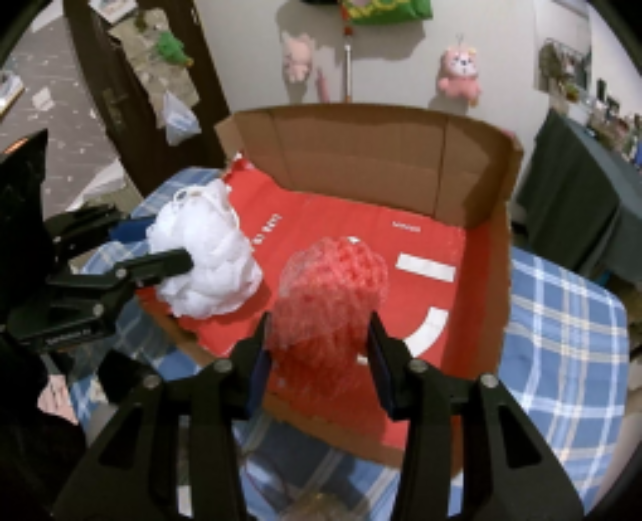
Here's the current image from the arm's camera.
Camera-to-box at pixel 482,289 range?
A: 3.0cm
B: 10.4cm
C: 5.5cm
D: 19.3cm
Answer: D
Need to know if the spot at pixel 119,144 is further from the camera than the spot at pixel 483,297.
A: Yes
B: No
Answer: A
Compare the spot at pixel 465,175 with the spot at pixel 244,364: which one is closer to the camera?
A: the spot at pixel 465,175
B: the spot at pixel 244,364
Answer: B
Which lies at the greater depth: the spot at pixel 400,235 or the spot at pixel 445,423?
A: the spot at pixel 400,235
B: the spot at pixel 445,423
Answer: A
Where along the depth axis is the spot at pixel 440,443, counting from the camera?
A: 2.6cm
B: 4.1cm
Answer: B
